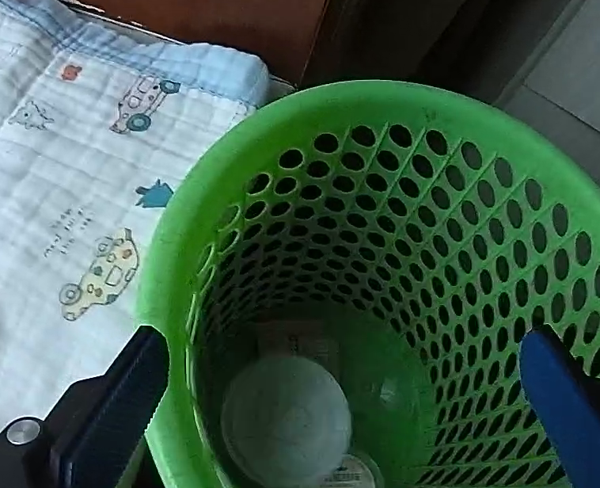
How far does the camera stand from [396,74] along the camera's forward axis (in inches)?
25.52

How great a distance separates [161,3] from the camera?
0.273 meters

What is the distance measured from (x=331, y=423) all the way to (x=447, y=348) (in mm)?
120

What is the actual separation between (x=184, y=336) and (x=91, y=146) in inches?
5.25

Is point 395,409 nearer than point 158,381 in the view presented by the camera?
No

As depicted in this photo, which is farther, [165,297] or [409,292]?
[409,292]

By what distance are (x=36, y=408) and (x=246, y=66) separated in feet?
0.694

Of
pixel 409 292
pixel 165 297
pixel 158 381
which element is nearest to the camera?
pixel 158 381

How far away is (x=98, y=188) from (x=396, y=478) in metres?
0.319

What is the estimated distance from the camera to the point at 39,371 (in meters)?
0.186

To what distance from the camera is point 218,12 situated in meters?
0.267

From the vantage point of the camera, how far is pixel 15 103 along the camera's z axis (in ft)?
0.803

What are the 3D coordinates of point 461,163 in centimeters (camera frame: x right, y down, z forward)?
(9.6, -4.8, 27.9)

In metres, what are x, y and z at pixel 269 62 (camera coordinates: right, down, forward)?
(-0.020, -0.112, 0.288)

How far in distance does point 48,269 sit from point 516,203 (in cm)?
26.6

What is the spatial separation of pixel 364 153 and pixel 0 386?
223 millimetres

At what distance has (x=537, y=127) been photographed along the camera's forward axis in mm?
524

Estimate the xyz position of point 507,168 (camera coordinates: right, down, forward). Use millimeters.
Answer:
(124, -44, 270)

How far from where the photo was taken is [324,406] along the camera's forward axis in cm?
34.5

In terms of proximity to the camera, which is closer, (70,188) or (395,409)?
(70,188)

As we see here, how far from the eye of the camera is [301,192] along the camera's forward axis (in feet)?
0.900

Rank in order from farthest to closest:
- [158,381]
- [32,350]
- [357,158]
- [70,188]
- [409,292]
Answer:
[409,292]
[357,158]
[70,188]
[32,350]
[158,381]

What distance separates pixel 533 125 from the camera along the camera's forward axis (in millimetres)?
524
